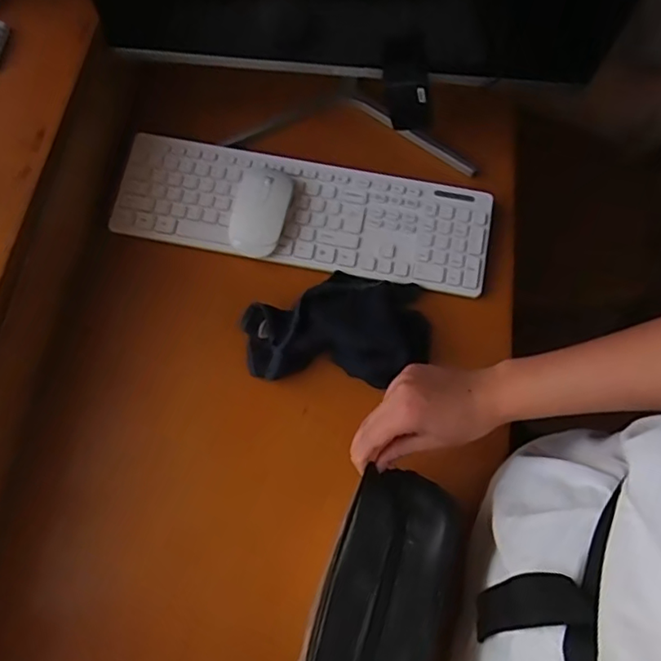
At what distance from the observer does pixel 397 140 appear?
728 mm

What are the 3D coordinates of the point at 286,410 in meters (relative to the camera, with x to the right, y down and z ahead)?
(-0.048, 0.086, 0.625)

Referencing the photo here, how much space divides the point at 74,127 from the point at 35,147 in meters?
0.042

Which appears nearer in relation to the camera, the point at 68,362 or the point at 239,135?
the point at 68,362

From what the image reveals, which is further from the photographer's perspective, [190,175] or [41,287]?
[190,175]

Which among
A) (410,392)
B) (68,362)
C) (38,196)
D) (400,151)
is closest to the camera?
(410,392)

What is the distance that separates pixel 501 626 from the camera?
1.353 feet

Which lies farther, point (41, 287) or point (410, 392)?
point (41, 287)

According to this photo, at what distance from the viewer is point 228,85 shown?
2.382 ft

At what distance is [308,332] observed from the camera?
604 millimetres

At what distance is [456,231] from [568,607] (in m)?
0.427

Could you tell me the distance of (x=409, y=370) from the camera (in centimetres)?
49.9

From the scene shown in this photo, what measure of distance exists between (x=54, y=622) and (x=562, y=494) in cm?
49.9

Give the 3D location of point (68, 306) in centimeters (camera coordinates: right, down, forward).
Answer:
(-28.5, -2.6, 62.7)

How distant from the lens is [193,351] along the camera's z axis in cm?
64.6

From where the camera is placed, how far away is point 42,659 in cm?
55.4

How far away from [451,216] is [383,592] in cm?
41.6

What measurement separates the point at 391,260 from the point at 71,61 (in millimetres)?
386

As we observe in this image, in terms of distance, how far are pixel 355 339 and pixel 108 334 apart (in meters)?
0.280

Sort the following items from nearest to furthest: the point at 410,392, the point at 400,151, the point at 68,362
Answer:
the point at 410,392 < the point at 68,362 < the point at 400,151

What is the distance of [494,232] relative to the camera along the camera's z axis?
0.689 m

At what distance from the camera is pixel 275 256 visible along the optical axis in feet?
2.163

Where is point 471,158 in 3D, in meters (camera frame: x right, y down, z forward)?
(0.175, -0.214, 0.716)
